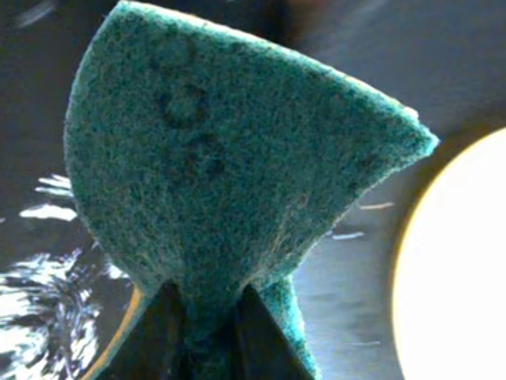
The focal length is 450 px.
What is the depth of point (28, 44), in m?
0.19
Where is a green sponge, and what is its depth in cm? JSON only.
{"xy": [233, 141], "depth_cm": 8.0}
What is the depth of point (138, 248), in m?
0.09
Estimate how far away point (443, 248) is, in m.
0.23
